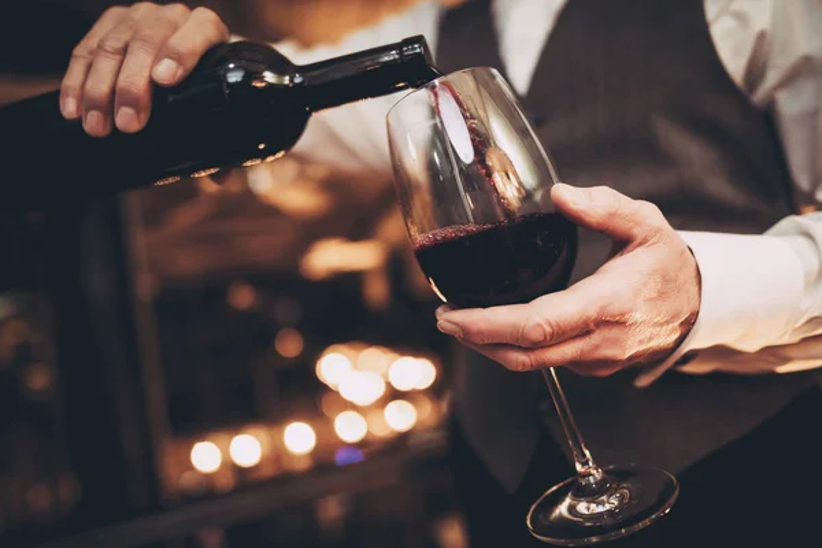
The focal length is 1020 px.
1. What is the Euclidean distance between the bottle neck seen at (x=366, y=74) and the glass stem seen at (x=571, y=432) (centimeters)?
20.0 cm.
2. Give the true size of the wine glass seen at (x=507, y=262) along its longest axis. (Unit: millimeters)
223 mm.
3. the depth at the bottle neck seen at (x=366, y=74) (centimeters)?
50.7 cm.
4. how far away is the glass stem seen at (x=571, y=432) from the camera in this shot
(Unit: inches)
18.2 in.
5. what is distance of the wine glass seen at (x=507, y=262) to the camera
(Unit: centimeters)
46.0 cm.
